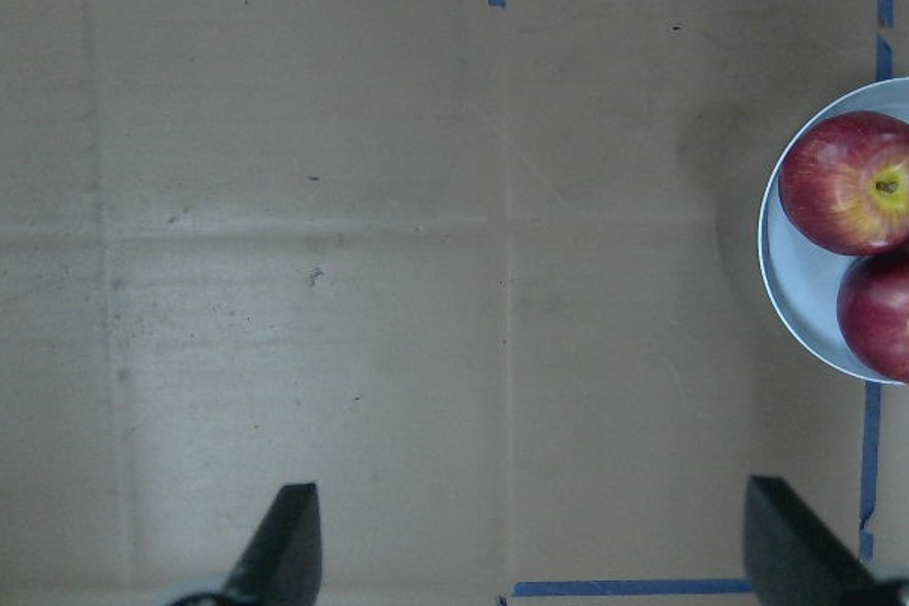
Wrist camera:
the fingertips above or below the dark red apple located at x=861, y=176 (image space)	below
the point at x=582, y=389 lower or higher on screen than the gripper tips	higher
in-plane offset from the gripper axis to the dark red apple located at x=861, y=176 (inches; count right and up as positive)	[7.3, 2.9]
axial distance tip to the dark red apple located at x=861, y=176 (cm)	21.1
